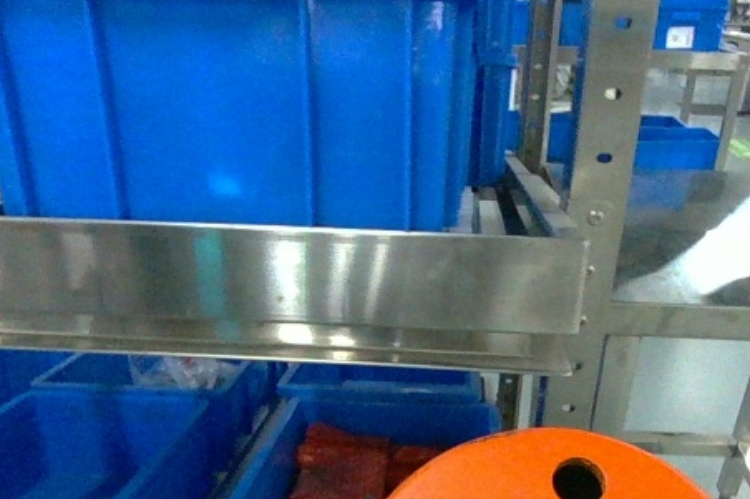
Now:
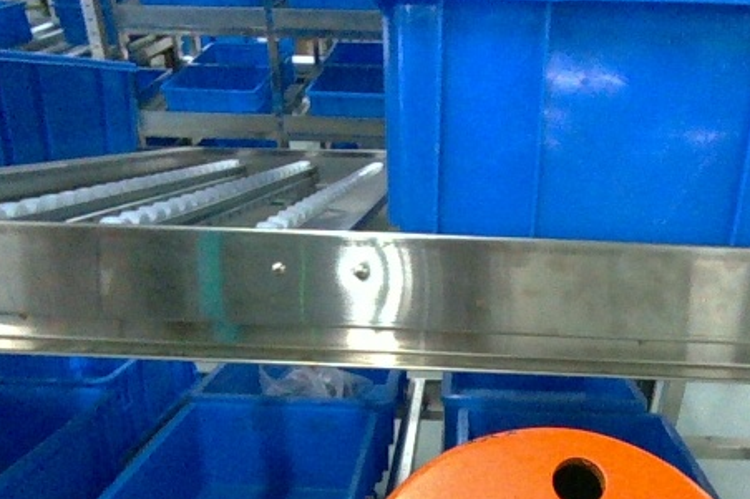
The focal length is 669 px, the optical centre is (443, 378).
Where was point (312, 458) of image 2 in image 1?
[150, 446]
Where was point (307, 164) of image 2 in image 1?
hidden
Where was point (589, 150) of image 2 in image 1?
[159, 131]
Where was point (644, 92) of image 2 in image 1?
[197, 73]
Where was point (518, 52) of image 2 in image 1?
[67, 34]
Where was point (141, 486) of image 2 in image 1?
out of view
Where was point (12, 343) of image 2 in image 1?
out of view
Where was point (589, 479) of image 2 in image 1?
on the gripper
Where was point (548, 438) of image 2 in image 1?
on the gripper
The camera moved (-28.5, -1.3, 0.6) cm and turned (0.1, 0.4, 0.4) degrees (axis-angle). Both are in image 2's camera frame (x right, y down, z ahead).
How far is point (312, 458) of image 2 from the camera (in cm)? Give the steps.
In image 1: (150, 446)
Lens distortion: small
Corrected for the turn = (150, 446) rotated by (-0.1, -0.4, -0.4) degrees = (145, 449)
Parallax in x = 145 - 312 = -167 px
Pixels from centre = 145 - 443 = -298 px
Depth = (focal length * move right - pixels from centre * move ahead) / parallax = (669 * (-28.5) - (-298) * 0.6) / (-167) = (-19066.5 - (-178.8)) / (-167) = -18887.7 / (-167) = 113.1 cm
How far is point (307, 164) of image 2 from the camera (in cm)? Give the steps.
In image 1: hidden, so can't triangulate
Depth: about 129.3 cm
